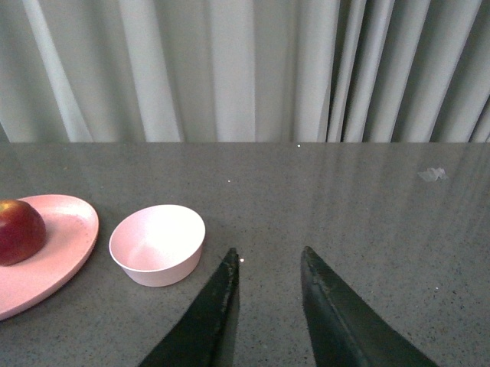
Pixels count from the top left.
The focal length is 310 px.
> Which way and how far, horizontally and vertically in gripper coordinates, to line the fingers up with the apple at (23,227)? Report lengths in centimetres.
It's 29.3 cm left and 16.9 cm down.
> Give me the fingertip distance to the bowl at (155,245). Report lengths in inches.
Roughly 14.1 in.
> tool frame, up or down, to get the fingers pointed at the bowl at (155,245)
It's down.
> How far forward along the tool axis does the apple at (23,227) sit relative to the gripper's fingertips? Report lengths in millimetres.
232 mm from the fingertips.
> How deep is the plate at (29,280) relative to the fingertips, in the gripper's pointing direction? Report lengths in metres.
Roughly 0.189 m ahead of the tips.
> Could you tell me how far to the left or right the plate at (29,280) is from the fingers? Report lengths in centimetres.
My estimate is 27.6 cm left.
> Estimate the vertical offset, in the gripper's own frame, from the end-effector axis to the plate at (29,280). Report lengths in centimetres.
It's 21.9 cm down in the gripper's frame.
